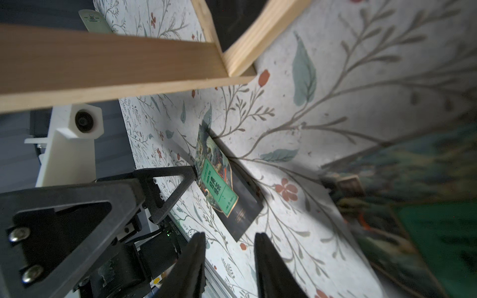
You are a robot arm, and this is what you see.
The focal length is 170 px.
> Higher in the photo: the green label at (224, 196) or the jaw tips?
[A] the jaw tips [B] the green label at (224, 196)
[B] the green label at (224, 196)
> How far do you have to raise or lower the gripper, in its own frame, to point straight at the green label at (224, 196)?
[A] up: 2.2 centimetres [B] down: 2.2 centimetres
[B] down: 2.2 centimetres
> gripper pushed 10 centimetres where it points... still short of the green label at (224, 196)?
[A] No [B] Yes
[A] No
